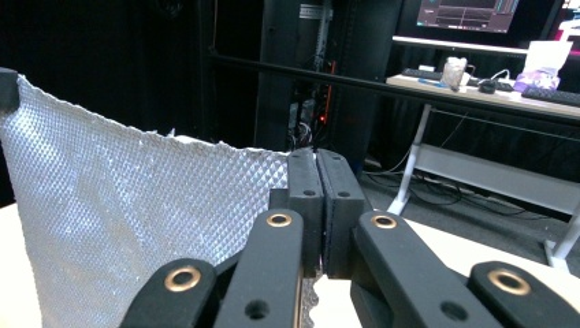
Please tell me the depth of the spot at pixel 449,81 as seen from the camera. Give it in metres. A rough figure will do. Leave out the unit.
1.1
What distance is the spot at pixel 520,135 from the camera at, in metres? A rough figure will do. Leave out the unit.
1.6
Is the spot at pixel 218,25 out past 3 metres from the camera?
Nope.
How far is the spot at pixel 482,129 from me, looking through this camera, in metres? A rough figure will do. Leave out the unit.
1.7
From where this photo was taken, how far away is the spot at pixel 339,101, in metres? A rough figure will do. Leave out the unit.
2.0
